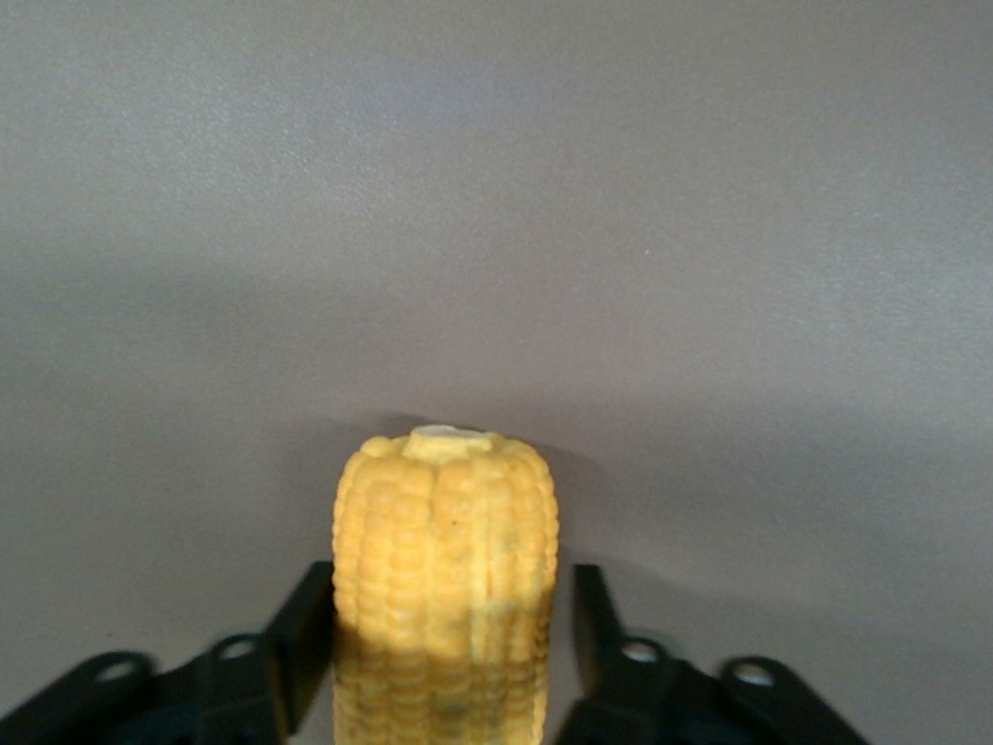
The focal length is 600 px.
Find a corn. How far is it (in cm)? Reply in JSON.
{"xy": [446, 511], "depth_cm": 11.9}
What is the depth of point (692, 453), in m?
0.16
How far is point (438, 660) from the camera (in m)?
0.12
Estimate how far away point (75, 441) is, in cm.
16.3
